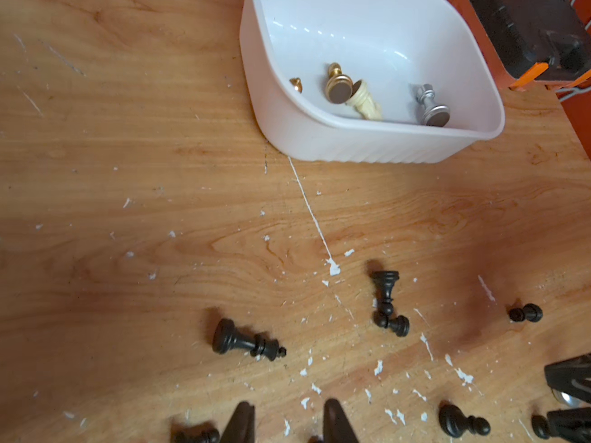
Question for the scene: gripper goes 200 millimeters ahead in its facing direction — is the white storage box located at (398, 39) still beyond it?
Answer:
yes
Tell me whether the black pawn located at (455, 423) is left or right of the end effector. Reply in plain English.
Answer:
The lateral correction needed for the black pawn located at (455, 423) is to the right.
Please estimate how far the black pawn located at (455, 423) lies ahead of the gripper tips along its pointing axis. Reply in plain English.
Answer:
Looking down the gripper's axis, the fingertips are behind the black pawn located at (455, 423) by 82 millimeters.
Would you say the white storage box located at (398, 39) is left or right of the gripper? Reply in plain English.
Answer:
From the hand's current position, the white storage box located at (398, 39) is to the right.
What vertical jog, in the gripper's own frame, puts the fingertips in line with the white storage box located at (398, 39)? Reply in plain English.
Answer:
The TCP, moving up or down in the tool frame to center on the white storage box located at (398, 39), needs to go 124 millimeters up.
